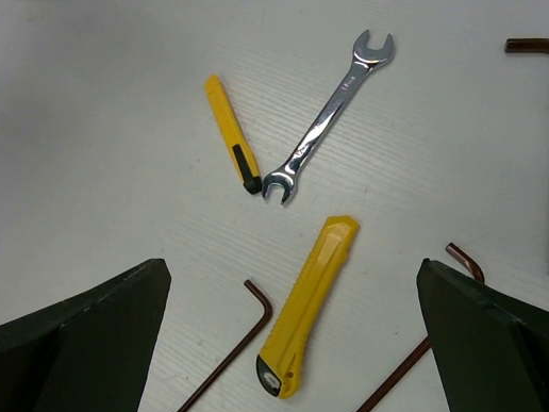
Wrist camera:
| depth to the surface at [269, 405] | 28.1 cm. |
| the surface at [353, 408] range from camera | 26.5 cm. |
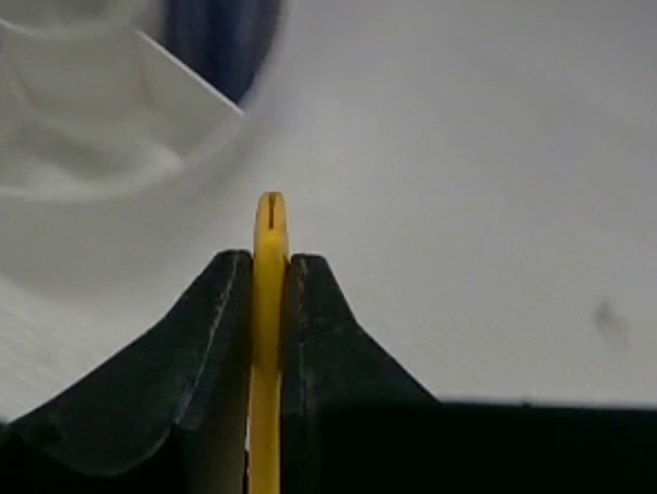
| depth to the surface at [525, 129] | 39.5 cm. |
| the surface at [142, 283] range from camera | 35.6 cm. |
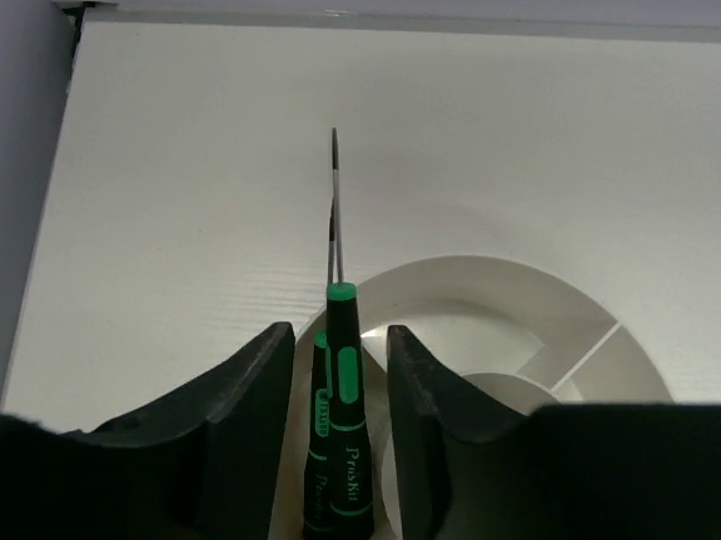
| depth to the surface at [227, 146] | 29.5 cm. |
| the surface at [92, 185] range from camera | 28.8 cm. |
